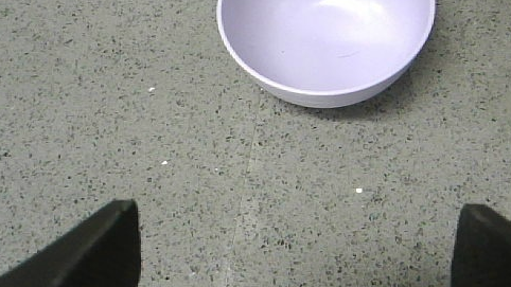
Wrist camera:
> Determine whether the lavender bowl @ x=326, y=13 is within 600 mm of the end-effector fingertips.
yep
